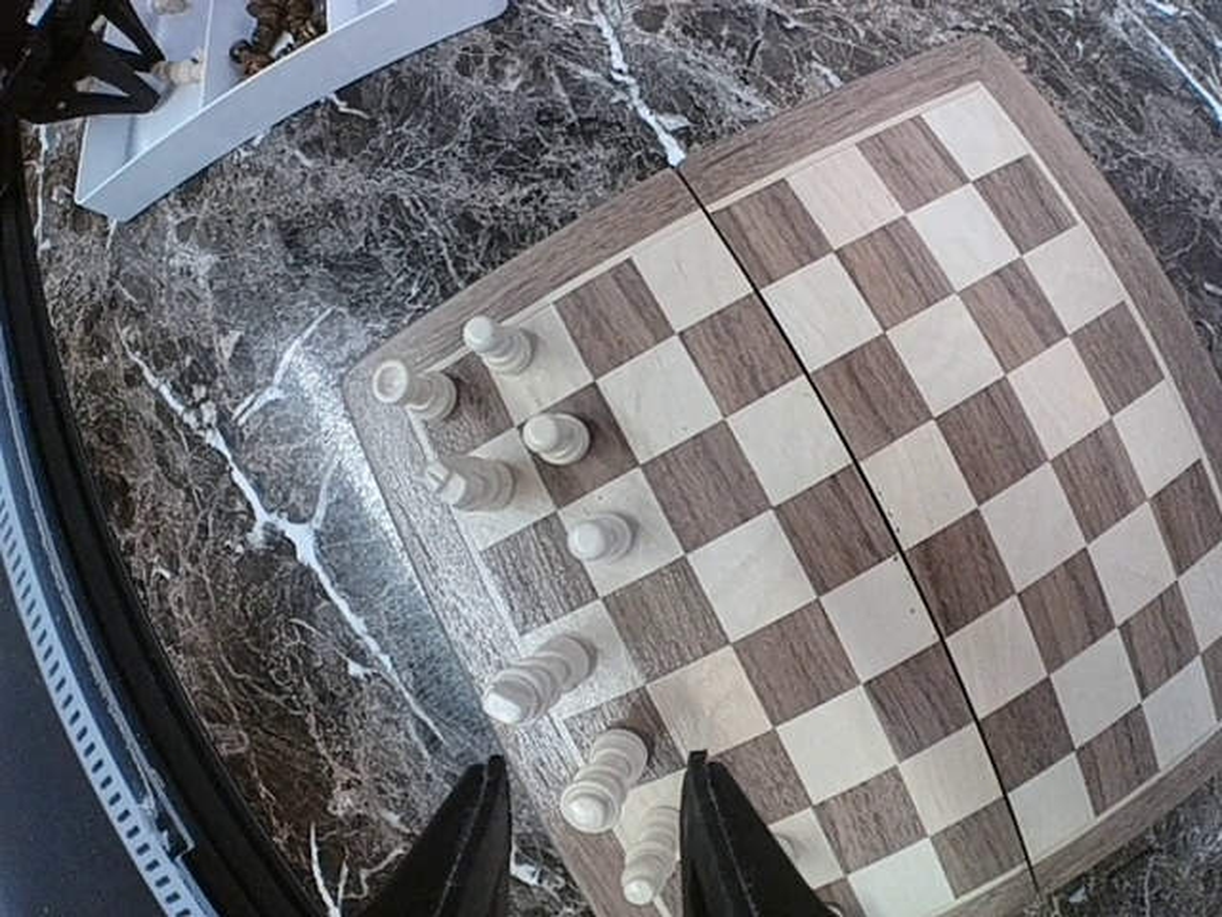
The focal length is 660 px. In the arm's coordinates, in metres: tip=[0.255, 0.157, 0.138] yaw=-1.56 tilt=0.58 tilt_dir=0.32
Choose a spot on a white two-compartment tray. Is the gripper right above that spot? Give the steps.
White two-compartment tray: pixel (138, 157)
Where the gripper would land: (663, 662)
Error right in the picture ≈ -0.259 m
Error up in the picture ≈ 0.227 m
Picture right, in the arm's axes = (cos(yaw), sin(yaw)) = (cos(-1.56), sin(-1.56)) = (0.011, -1.000)
Picture up, in the arm's axes = (-sin(yaw), cos(yaw)) = (1.000, 0.011)
Move = error right * picture right + error up * picture up = -0.259 * (0.011, -1.000) + 0.227 * (1.000, 0.011) = (0.224, 0.261) m
Goal = tip + move = (0.255, 0.157) + (0.224, 0.261) = (0.479, 0.418) m
Length of the move = sqrt(0.224^2 + 0.261^2) = 0.344 m
Lined up (within 0.02 m)? 0.344 >= 0.02, so no
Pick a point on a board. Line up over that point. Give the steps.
Board: pixel (863, 363)
Where the gripper would land: (663, 662)
Error right in the picture ≈ 0.064 m
Error up in the picture ≈ 0.090 m
Picture right, in the arm's axes = (cos(yaw), sin(yaw)) = (cos(-1.56), sin(-1.56)) = (0.011, -1.000)
Picture up, in the arm's axes = (-sin(yaw), cos(yaw)) = (1.000, 0.011)
Move = error right * picture right + error up * picture up = 0.064 * (0.011, -1.000) + 0.090 * (1.000, 0.011) = (0.091, -0.063) m
Goal = tip + move = (0.255, 0.157) + (0.091, -0.063) = (0.346, 0.094) m
Length of the move = sqrt(0.091^2 + (-0.063)^2) = 0.111 m
Lined up to begin with (within 0.02 m)? 0.111 >= 0.02, so no
